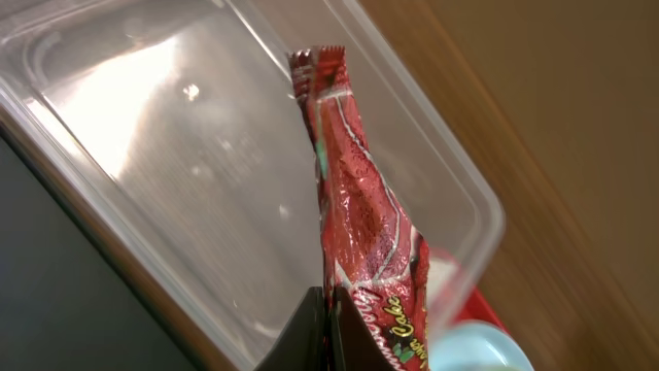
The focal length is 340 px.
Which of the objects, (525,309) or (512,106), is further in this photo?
(512,106)

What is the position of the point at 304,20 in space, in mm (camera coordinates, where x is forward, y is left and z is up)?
(258, 20, 129)

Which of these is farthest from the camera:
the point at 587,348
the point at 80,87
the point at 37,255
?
the point at 587,348

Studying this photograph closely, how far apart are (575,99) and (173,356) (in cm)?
43.5

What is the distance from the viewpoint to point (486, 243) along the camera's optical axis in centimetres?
22.1

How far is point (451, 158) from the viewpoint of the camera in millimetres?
237

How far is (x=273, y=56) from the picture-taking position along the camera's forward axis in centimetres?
30.0

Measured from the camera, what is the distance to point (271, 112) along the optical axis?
0.950ft

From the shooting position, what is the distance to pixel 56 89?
227 millimetres

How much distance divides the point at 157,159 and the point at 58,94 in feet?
0.248

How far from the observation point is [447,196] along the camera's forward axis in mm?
261

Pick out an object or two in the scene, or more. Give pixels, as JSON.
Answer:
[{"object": "clear tub", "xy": [135, 123]}, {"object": "red snack wrapper", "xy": [354, 232]}]

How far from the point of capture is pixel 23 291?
0.647 ft

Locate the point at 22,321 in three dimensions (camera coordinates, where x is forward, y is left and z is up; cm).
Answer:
(19.4, 18.0, -7.9)

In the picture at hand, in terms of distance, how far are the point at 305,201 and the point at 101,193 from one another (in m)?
0.147

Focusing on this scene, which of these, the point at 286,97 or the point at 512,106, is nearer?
the point at 286,97

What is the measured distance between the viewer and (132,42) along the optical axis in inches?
9.99

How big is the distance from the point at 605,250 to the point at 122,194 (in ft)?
1.779
